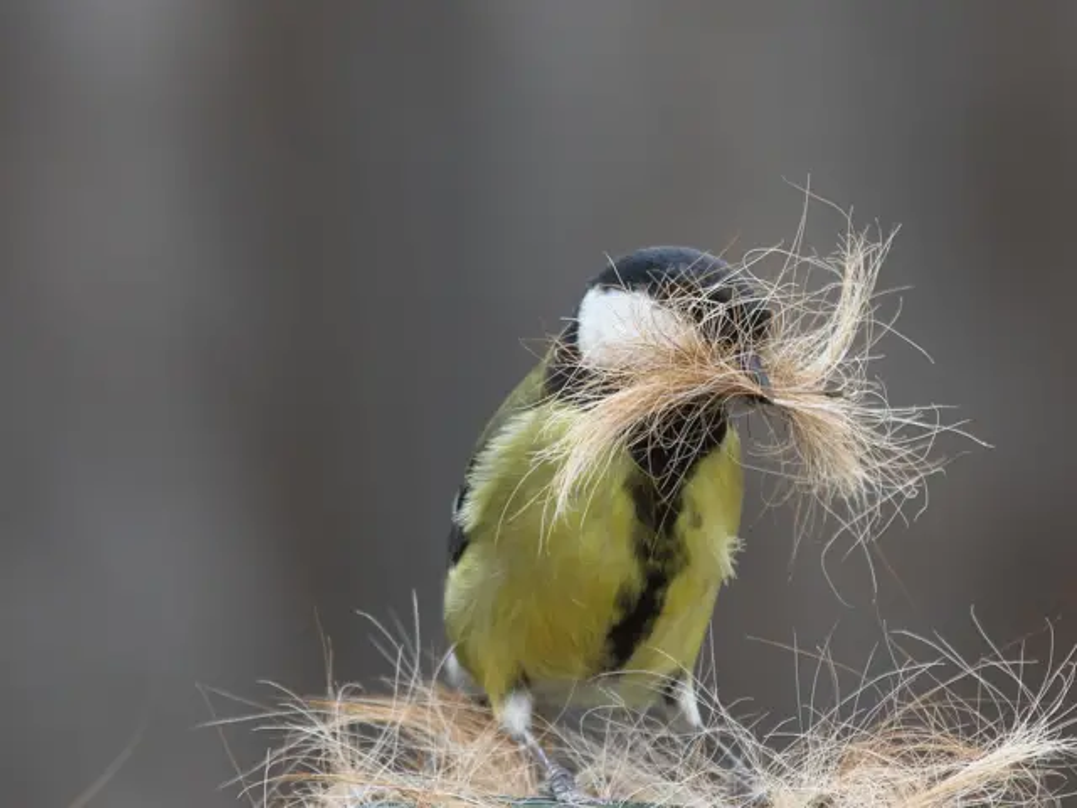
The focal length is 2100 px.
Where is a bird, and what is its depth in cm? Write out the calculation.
Position in the image: (615, 534)
Opposite edges: (529, 751), (685, 251)
Apparent span = √((685 − 529)² + (751 − 251)²) = 524 px
Physical span ≈ 8.2 cm
Depth = focal length × physical span ÷ apparent span = 2100 × 8.2 ÷ 524 = 32.9 cm
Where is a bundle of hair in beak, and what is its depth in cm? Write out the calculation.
Position in the image: (803, 391)
Opposite edges: (578, 394), (975, 438)
Apparent span = √((975 − 578)² + (438 − 394)²) = 399 px
Physical span ≈ 5.4 cm
Depth = focal length × physical span ÷ apparent span = 2100 × 5.4 ÷ 399 = 28.4 cm
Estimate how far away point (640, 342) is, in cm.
29.1
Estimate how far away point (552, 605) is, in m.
0.33
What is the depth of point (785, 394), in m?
0.28
